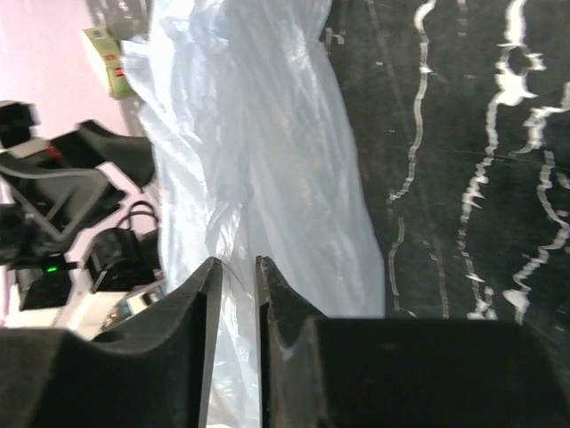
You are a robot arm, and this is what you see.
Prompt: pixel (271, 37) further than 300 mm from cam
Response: no

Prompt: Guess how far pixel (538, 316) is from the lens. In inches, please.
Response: about 5.1 in

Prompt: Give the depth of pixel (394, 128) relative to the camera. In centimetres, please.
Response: about 15.3 cm

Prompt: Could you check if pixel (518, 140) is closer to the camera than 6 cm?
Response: no

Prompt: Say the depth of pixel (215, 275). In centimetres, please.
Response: about 12.4 cm

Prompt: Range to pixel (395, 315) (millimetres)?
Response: about 198 mm

